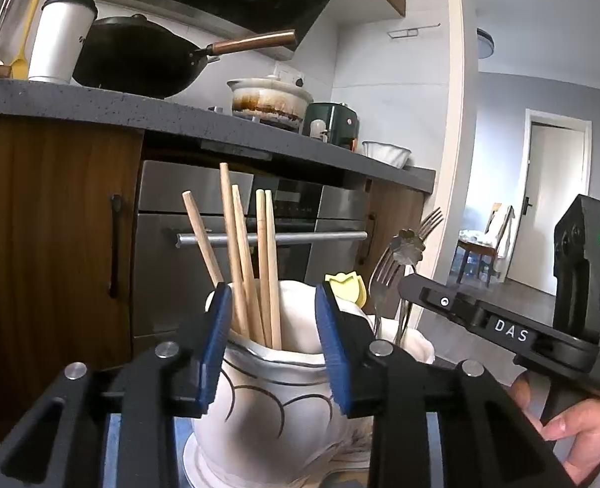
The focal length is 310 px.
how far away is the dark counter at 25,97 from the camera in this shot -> 0.212 m.
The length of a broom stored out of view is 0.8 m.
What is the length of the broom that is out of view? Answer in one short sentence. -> The broom is 0.8 m long.
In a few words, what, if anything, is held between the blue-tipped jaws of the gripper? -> Nothing clearly held
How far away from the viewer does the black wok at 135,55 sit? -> 0.446 m.
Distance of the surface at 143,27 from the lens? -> 0.414 m.
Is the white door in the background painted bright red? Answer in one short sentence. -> No, the door is white.
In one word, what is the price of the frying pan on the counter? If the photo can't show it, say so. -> Unknown
